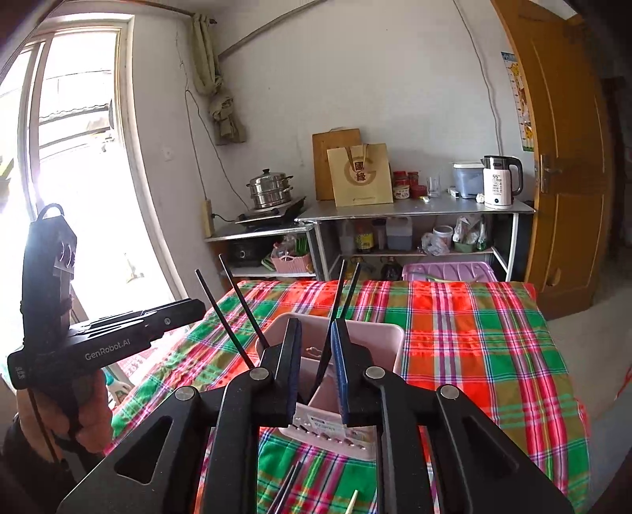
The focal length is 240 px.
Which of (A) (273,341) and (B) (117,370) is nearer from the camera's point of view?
(A) (273,341)

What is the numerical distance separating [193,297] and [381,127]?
1.542 meters

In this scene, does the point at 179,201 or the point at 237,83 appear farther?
the point at 237,83

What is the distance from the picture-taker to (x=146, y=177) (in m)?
1.020

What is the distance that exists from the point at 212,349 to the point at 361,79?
1.559m

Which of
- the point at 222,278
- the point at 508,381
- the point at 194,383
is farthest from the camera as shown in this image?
the point at 222,278

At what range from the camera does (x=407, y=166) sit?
1.302 metres

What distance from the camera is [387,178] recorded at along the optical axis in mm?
1148

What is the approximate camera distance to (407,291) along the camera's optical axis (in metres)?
0.504

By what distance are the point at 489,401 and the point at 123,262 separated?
4.284 m

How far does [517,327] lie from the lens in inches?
12.35

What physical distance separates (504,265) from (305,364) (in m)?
1.263

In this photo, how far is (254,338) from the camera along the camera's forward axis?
46.8 centimetres

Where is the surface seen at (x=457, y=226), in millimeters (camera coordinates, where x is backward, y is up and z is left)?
(-1212, 224, -824)

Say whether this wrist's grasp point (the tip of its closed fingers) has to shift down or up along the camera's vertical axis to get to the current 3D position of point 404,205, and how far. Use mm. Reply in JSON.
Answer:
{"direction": "up", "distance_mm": 338}

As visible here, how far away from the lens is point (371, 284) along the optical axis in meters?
0.559

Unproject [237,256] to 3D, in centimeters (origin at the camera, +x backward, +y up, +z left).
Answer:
(-156.8, 6.0, 51.2)

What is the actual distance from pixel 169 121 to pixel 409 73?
1.449 m

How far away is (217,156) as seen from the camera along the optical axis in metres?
1.455

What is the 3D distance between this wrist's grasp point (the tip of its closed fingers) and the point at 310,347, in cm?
17.3

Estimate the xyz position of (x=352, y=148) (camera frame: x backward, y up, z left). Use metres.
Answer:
(-1.116, 0.590, -0.196)

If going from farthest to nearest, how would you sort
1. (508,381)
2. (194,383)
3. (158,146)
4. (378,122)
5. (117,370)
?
1. (378,122)
2. (158,146)
3. (117,370)
4. (194,383)
5. (508,381)

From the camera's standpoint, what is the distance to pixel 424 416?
6.1cm

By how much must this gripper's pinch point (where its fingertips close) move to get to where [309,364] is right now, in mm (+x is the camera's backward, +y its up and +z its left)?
(-111, -67, 6)

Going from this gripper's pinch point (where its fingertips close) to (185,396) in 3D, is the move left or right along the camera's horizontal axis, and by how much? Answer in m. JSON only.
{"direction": "left", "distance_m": 0.043}

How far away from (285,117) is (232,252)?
38.76 inches

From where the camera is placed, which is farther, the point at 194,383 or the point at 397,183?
the point at 397,183
